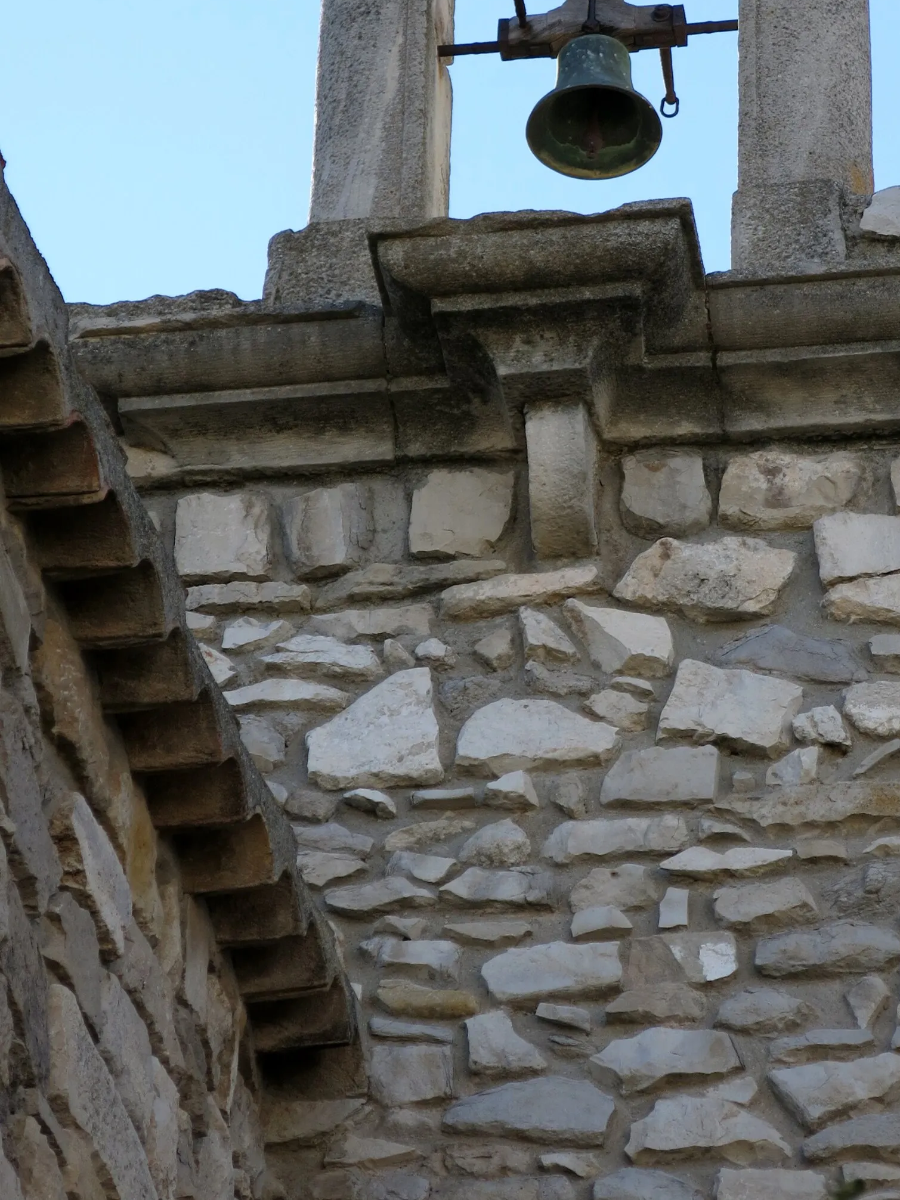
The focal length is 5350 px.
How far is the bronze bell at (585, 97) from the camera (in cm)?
1125.0
